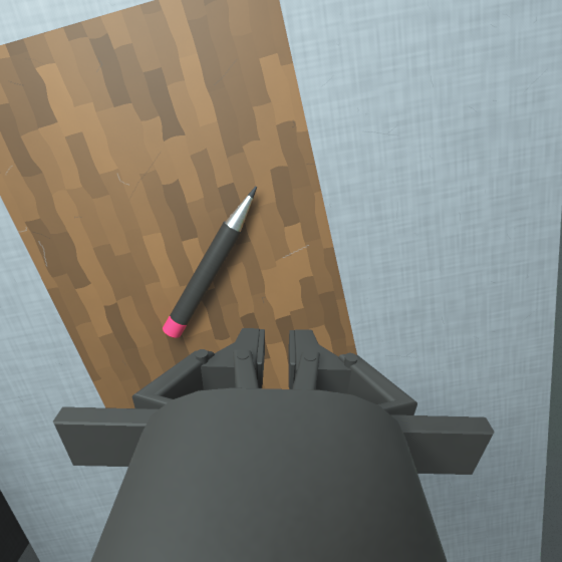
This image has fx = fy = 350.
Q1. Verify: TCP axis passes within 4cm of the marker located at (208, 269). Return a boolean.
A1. false

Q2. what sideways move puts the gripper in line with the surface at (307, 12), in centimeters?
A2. 1.9cm right

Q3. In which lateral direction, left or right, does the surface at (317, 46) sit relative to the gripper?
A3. right

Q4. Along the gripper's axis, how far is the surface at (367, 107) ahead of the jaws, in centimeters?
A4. approximately 18.7cm

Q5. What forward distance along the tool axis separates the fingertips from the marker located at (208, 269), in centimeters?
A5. approximately 13.5cm

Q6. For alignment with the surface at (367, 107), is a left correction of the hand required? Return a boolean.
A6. false

